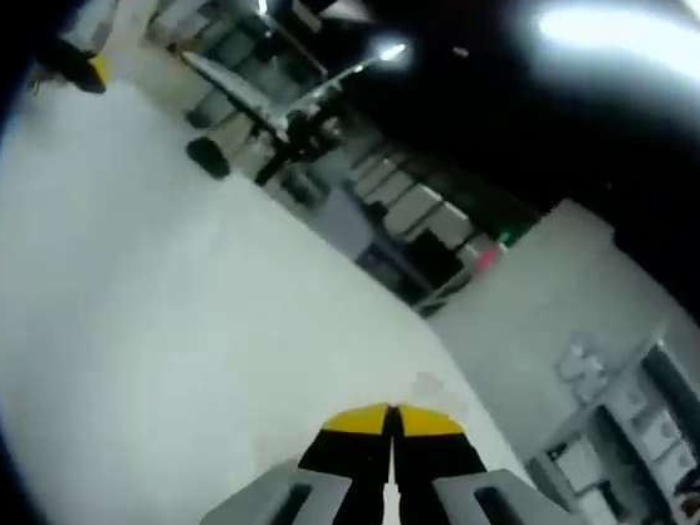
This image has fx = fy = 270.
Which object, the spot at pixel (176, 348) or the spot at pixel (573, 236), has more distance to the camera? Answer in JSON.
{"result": "spot at pixel (573, 236)"}
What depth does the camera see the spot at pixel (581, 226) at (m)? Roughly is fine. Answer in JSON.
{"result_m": 2.1}
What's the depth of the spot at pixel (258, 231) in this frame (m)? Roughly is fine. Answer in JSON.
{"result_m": 0.4}
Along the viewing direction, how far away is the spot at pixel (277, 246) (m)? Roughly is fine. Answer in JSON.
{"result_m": 0.4}
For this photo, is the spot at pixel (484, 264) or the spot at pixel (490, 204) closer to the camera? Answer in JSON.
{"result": "spot at pixel (484, 264)"}
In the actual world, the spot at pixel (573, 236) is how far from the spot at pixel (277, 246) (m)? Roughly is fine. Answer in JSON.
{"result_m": 3.1}
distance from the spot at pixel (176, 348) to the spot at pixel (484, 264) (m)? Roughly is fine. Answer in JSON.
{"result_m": 2.9}
